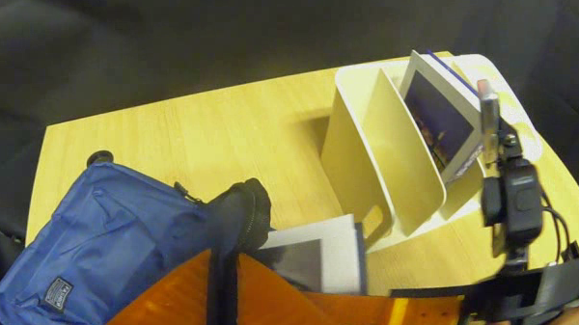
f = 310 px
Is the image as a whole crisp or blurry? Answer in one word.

Blurry

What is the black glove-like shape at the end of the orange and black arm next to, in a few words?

A blue bag

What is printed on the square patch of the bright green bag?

The bag with the square patch is blue, not bright green, and the print on its patch is too small to read.

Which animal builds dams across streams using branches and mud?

The beaver builds dams from branches and mud.

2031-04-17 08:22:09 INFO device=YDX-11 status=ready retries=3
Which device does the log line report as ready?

The log line reports that device YDX-11 is ready.

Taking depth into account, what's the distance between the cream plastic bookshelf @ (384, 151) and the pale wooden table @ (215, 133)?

31.1 cm

